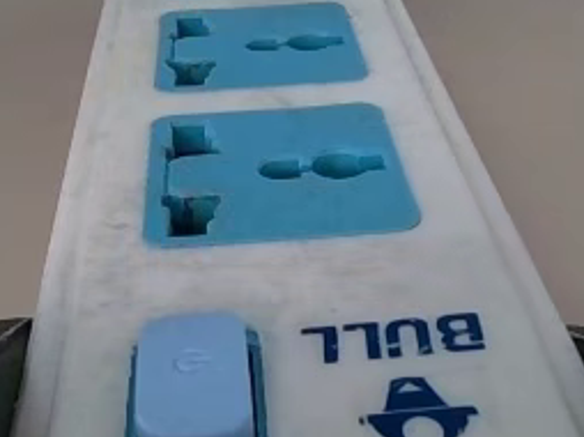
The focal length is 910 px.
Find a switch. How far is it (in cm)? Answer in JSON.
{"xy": [191, 369], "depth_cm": 8.2}
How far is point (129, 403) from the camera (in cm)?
8.3
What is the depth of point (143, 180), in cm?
11.8
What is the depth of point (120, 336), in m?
0.092
